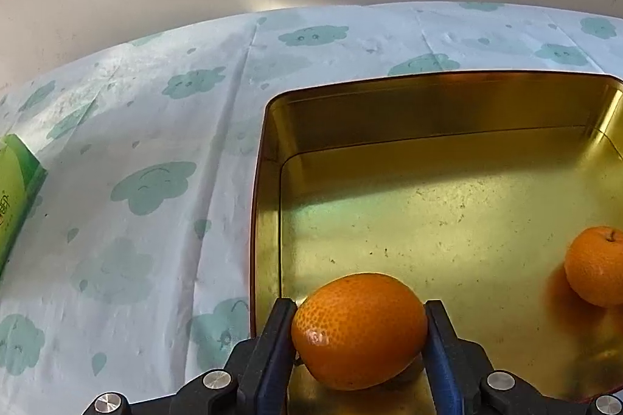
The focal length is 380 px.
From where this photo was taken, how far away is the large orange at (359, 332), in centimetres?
Roughly 9.6cm from the viewpoint.
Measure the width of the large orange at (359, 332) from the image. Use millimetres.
My estimate is 39mm.
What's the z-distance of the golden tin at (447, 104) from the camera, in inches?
Its depth is about 8.4in.
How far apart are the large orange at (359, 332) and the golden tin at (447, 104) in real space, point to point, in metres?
roughly 0.162m
